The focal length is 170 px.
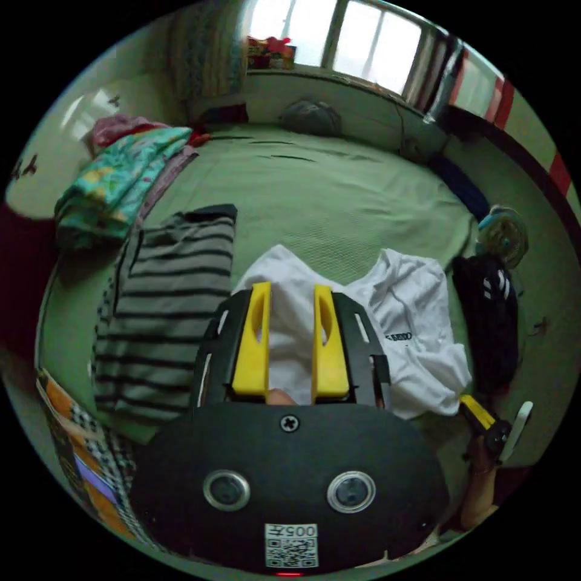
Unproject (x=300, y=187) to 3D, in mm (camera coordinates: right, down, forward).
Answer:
(21, -345, 485)

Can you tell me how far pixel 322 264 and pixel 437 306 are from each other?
335 mm

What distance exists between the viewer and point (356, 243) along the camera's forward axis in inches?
15.80

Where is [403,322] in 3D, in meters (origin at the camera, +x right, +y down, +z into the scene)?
(0.246, 0.062, 0.332)

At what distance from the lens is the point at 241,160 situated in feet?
1.858

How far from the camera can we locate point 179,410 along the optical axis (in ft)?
0.665

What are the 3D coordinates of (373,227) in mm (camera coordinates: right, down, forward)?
(232, -198, 442)

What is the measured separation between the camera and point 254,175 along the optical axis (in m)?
0.508

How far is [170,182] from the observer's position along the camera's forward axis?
46.2 cm

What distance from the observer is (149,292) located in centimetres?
23.7

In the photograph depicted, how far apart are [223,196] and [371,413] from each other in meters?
0.575

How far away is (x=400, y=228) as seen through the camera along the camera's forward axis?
46.0cm

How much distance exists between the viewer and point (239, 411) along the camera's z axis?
0.160 ft

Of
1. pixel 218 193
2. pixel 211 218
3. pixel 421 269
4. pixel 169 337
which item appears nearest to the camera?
pixel 169 337

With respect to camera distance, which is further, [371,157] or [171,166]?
[371,157]

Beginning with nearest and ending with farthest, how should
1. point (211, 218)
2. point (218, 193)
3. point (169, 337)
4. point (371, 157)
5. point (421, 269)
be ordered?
point (169, 337) < point (211, 218) < point (421, 269) < point (218, 193) < point (371, 157)

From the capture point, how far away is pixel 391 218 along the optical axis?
47.7 cm

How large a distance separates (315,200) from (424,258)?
370 millimetres

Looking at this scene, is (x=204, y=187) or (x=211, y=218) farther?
(x=204, y=187)

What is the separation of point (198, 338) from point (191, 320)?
0.032 m

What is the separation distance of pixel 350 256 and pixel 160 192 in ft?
2.199

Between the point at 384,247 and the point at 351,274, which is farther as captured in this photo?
the point at 384,247

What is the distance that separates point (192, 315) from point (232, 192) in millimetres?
410
